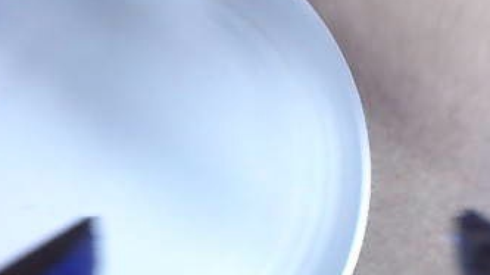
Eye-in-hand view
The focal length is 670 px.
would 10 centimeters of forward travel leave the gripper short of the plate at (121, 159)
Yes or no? Yes.
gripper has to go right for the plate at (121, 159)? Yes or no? No.
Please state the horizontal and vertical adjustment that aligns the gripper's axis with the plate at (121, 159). Left: 6.6 centimeters and down: 4.9 centimeters.
